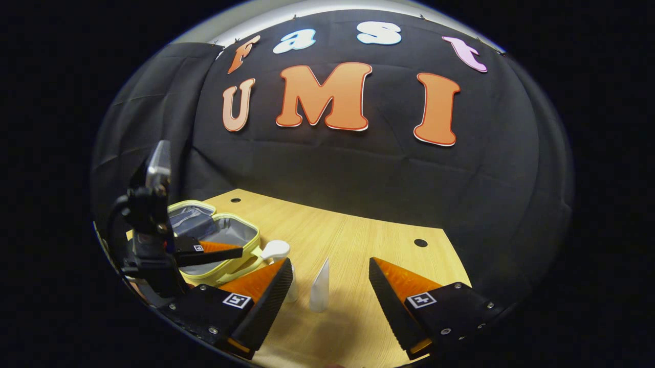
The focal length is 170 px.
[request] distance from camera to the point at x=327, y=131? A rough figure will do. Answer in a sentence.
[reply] Relative to the camera, the point at x=327, y=131 sits at a depth of 57 cm.
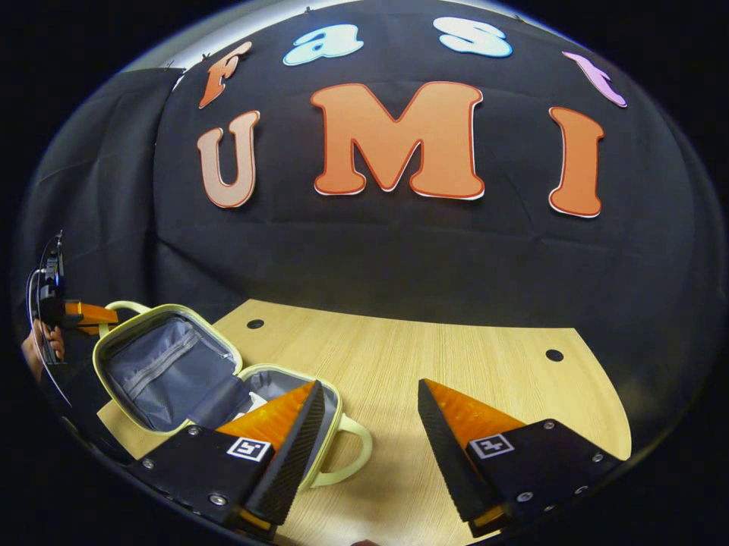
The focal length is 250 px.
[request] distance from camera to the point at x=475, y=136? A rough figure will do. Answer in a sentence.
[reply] Relative to the camera, the point at x=475, y=136 sits at a depth of 38 cm.
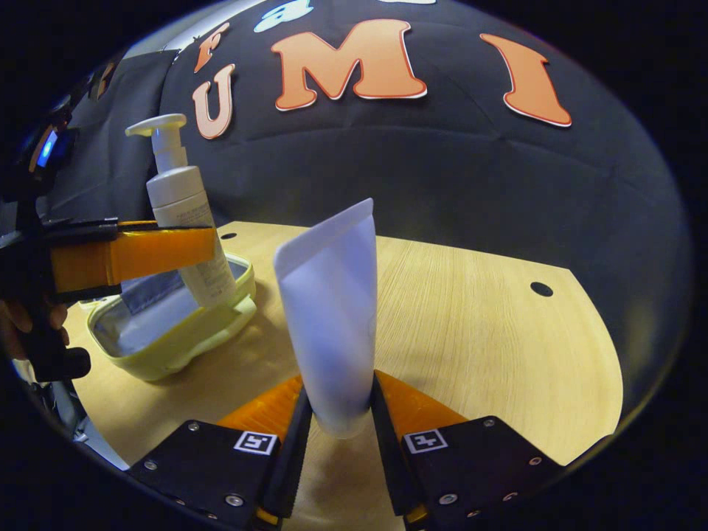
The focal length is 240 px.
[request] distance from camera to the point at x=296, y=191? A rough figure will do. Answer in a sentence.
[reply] Relative to the camera, the point at x=296, y=191 sits at a depth of 62 cm.
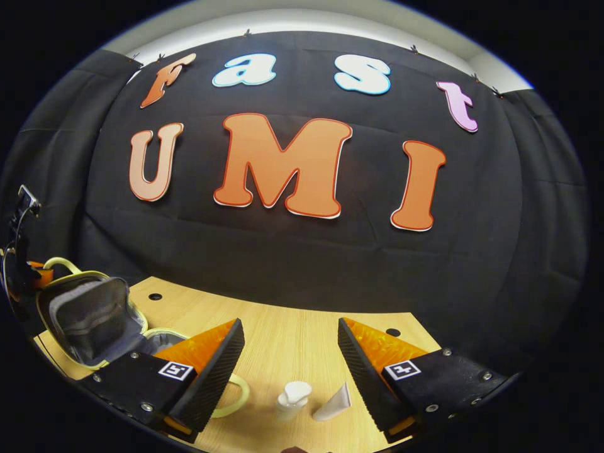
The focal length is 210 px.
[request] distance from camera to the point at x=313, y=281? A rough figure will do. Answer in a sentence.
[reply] Relative to the camera, the point at x=313, y=281 sits at a depth of 63 cm.
